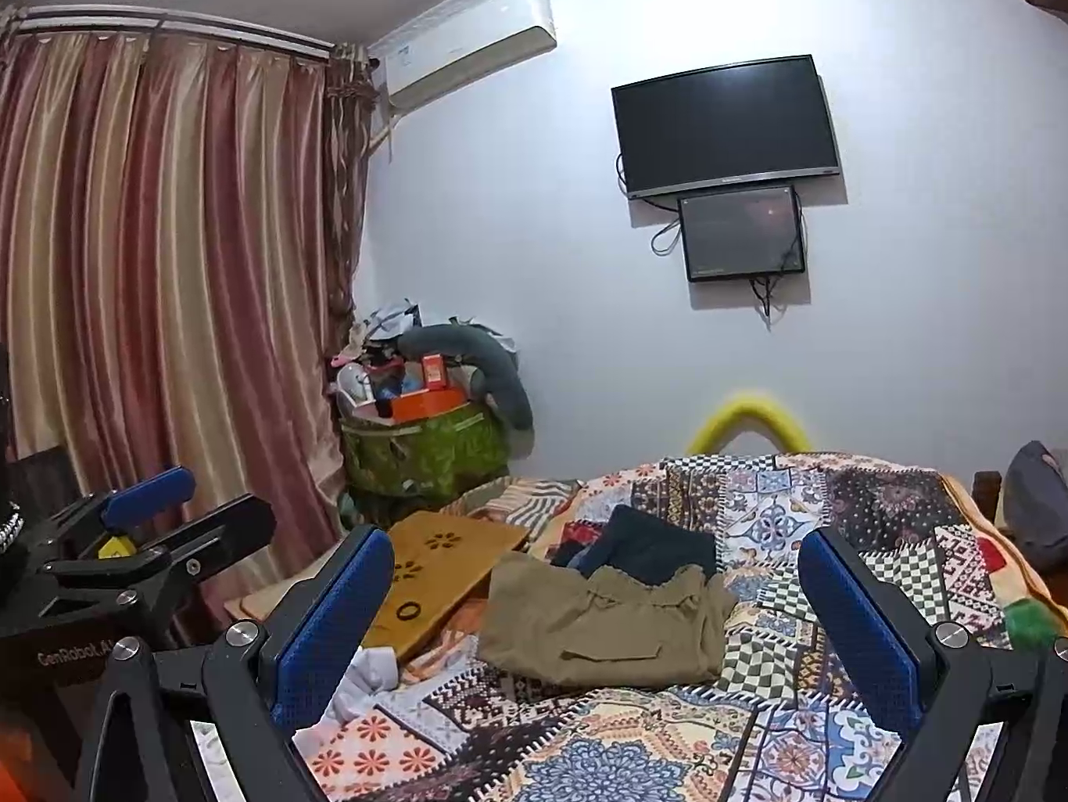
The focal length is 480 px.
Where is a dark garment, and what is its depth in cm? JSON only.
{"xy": [639, 544], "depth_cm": 72.3}
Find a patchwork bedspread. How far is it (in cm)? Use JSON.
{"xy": [474, 781], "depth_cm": 29.5}
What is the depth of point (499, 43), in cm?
154.9
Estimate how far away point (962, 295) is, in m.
1.254
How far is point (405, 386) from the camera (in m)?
1.805
